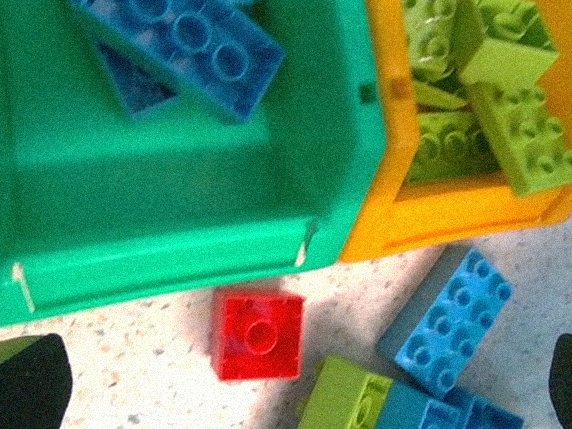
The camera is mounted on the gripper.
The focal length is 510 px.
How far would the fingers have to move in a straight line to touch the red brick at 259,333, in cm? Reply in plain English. Distance from the claw tips to the red brick at 259,333 is estimated at 10.6 centimetres.
